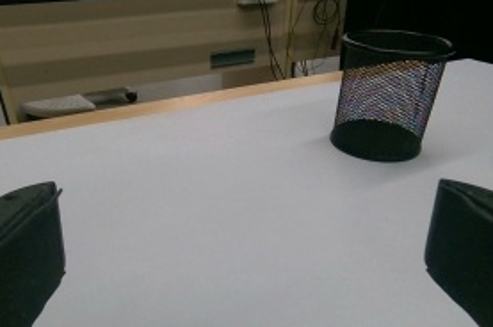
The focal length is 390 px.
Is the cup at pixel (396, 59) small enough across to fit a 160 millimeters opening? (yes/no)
Yes.

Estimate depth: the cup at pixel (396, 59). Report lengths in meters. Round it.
0.30 meters.

